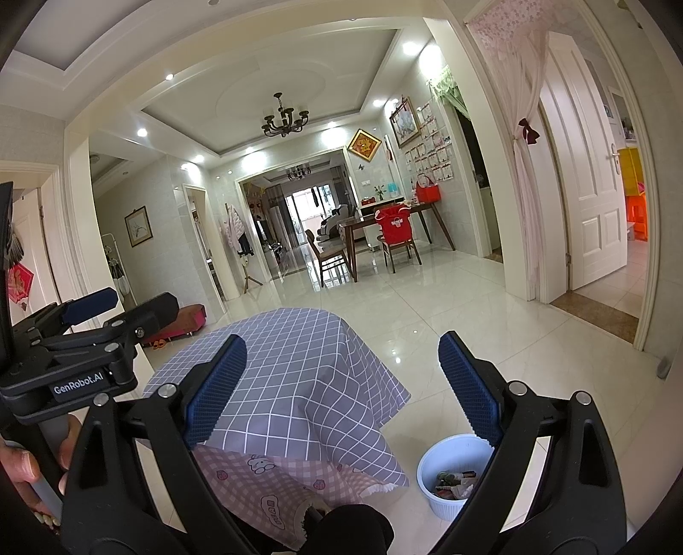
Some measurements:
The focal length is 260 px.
Give me the range from the camera to the point at 519,276. Measure in feet. Leave out the unit. Answer: 5.1
Identify the one closer to the camera: the point at 135,150 or the point at 337,477. Answer: point at 337,477
Estimate the distance between the camera and the point at 281,451. Measure in feet. Leave out the unit. Answer: 1.0
